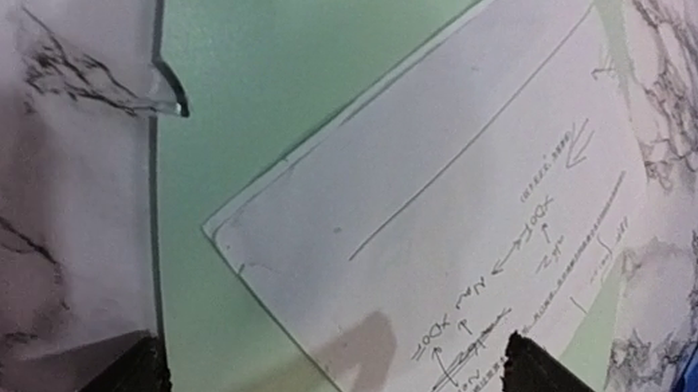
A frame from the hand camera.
What lateral offset separates the paper at [453, 216] from the gripper's fingertips?
[a] 36 mm to the right
[b] 36 mm to the left
a

How far does the hand need to go straight ahead to be even with the paper at [453, 216]?
[a] 52 mm
[b] 25 mm
a

